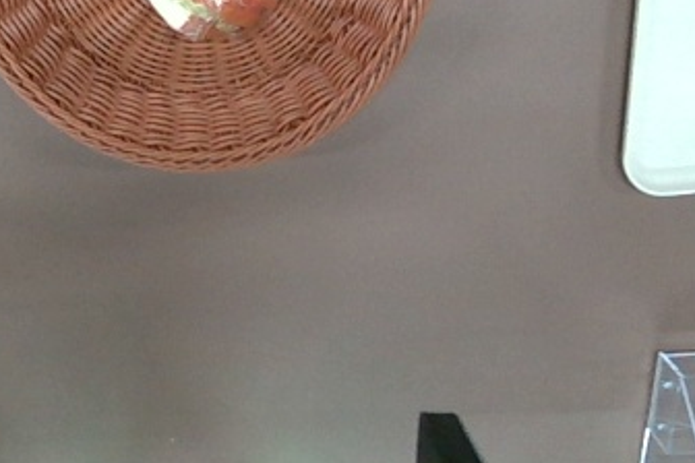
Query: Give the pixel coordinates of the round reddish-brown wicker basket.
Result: <346, 54>
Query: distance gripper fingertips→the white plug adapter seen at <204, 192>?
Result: not in frame
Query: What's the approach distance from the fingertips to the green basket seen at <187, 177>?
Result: no green basket in this image
